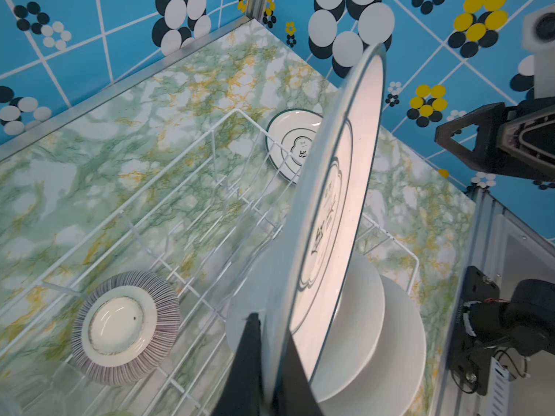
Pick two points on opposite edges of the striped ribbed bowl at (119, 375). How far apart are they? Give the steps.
Real size ≈ 10.3 cm
Edges: (88, 296), (162, 359)
Apparent size = √((162 − 88)² + (359 − 296)²) = 97 px
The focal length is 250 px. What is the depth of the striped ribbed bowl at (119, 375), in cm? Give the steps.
Distance = focal length × real size ÷ apparent size = 250 × 10.3 ÷ 97 = 26.5 cm
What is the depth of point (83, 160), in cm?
38.1
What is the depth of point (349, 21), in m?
0.571
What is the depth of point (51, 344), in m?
0.288
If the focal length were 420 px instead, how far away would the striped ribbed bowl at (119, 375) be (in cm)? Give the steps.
Distance = focal length × real size ÷ apparent size = 420 × 10.3 ÷ 97 = 44.6 cm
